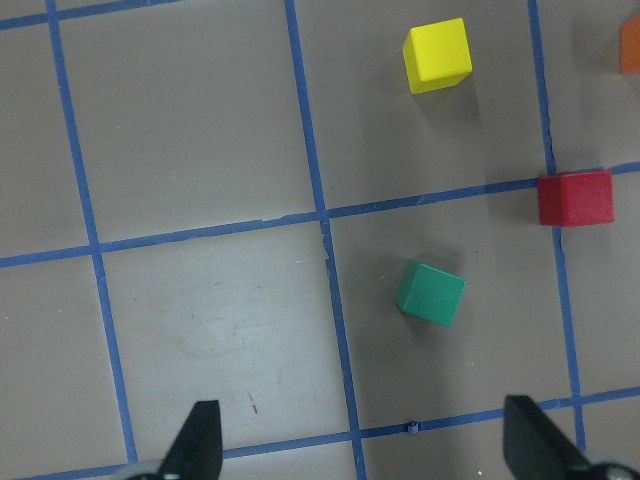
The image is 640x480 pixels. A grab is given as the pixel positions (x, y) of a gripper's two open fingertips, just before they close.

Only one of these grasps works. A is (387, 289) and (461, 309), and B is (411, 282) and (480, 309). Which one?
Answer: A

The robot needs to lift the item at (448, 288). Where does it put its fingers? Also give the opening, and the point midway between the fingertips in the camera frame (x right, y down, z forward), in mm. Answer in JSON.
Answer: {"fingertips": [[386, 276], [468, 305]], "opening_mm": 89, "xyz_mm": [105, 53, 471]}

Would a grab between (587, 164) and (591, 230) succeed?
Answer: Yes

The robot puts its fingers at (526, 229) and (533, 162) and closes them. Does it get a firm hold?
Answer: No

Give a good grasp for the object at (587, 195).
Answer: [[556, 157], [586, 240]]

